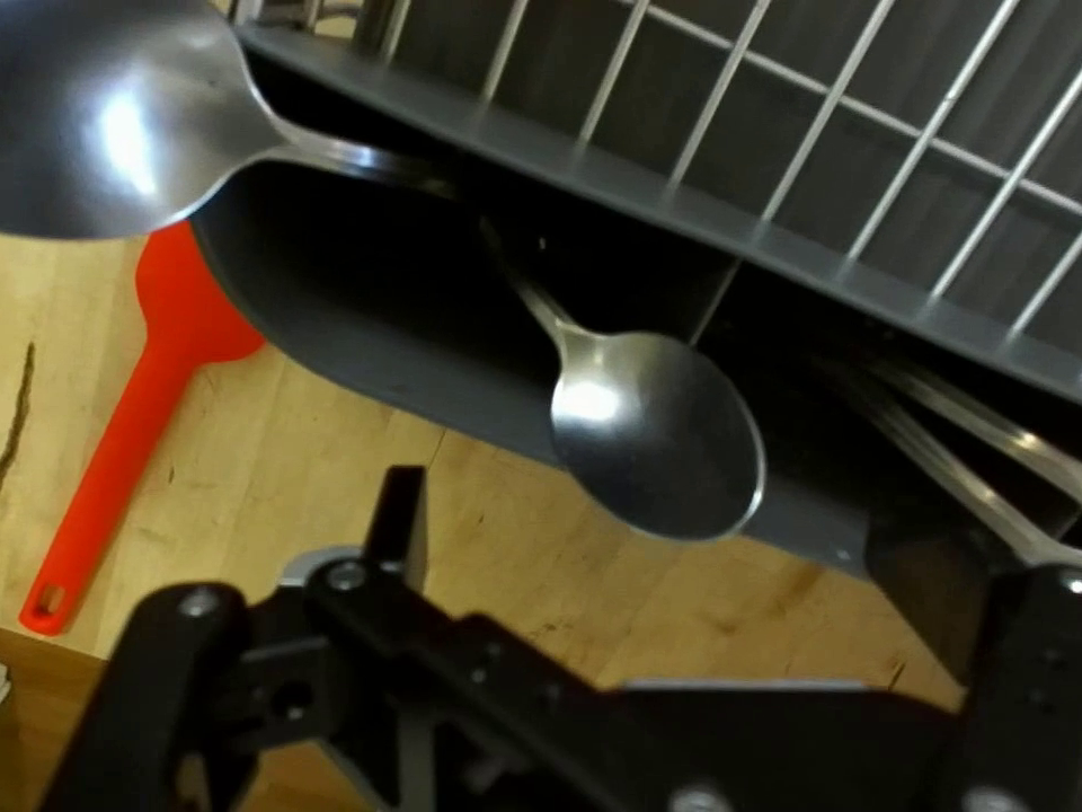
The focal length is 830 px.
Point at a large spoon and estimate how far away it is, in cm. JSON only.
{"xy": [44, 113], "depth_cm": 11.1}
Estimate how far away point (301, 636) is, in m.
0.112
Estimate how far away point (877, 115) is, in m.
0.240
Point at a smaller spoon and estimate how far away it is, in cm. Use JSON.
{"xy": [657, 433], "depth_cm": 16.0}
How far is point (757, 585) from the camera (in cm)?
37.2
